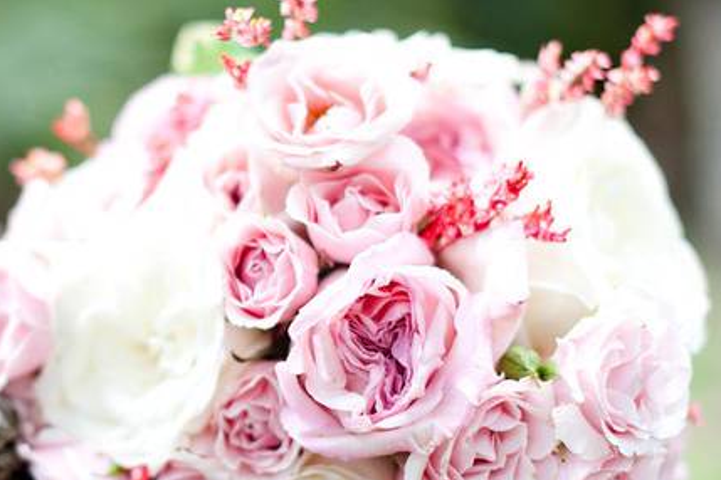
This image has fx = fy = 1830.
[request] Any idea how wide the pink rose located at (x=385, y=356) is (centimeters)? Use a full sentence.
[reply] Width-wise, the pink rose located at (x=385, y=356) comes in at 7.0 cm.
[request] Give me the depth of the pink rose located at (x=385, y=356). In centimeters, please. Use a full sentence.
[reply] Looking through the camera, the pink rose located at (x=385, y=356) is about 57.8 cm away.
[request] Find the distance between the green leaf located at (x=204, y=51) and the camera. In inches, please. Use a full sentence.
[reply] The green leaf located at (x=204, y=51) sits 26.2 in from the camera.
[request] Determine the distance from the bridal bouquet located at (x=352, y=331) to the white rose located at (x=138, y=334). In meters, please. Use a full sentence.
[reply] In the real scene, the bridal bouquet located at (x=352, y=331) and the white rose located at (x=138, y=334) are separated by 0.083 m, point to point.
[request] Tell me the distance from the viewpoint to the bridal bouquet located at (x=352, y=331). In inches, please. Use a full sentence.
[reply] The z-distance from the camera to the bridal bouquet located at (x=352, y=331) is 22.8 in.
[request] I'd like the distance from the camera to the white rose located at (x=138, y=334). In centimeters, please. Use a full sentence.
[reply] The distance between the lens and the white rose located at (x=138, y=334) is 62.5 cm.
